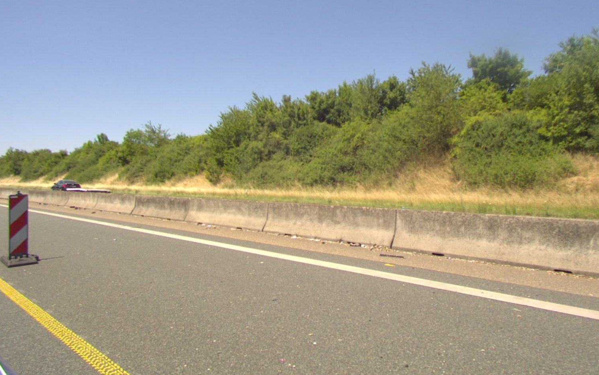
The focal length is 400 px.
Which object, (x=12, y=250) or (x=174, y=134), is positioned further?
(x=174, y=134)

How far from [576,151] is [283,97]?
37584mm

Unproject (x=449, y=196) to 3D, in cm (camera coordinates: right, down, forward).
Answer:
(1049, 61, 2750)

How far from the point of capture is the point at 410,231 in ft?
25.6

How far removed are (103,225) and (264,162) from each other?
108ft

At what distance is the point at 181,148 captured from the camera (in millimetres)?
59860

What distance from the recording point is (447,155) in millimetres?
32641

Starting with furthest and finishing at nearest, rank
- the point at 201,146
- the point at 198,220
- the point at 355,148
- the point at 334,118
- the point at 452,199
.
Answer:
the point at 201,146, the point at 334,118, the point at 355,148, the point at 452,199, the point at 198,220

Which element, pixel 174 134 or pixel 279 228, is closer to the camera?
pixel 279 228

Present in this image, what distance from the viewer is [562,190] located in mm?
23753

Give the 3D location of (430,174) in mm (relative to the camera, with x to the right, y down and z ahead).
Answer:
(10518, -988, 31541)

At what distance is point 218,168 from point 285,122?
32.9 feet

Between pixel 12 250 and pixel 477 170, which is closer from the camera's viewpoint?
pixel 12 250

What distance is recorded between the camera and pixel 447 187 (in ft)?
96.3

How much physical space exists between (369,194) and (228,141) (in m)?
24.5

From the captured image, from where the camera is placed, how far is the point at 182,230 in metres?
11.2

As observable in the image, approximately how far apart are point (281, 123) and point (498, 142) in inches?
1001

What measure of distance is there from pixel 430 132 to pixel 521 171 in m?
11.9

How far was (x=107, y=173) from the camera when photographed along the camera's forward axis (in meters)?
75.8

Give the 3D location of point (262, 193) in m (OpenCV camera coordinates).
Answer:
(-3.49, 0.55, 37.25)

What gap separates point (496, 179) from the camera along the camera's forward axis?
2667 centimetres

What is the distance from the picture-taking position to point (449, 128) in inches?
1426

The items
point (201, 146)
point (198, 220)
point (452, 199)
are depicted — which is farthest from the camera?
point (201, 146)
